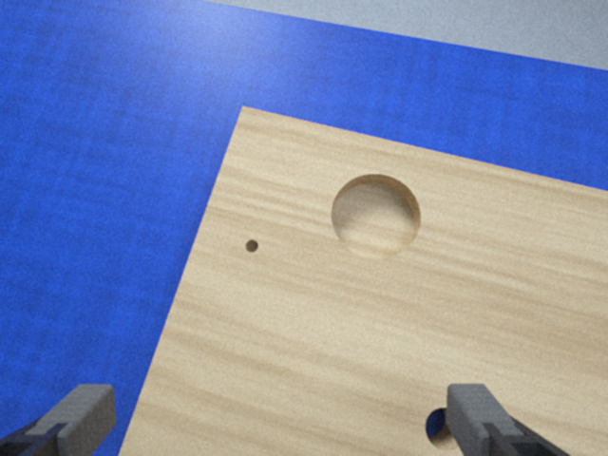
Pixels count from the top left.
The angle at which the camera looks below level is 75 deg.
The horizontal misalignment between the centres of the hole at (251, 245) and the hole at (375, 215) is 5 centimeters.
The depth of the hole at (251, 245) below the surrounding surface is 1 centimeter.
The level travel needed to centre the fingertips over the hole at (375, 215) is 7 centimeters.
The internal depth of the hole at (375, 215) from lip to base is 1 centimeter.
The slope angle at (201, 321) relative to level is 0 deg.
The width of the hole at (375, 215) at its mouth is 3 centimeters.
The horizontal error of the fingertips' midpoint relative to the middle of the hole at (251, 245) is 5 centimeters.
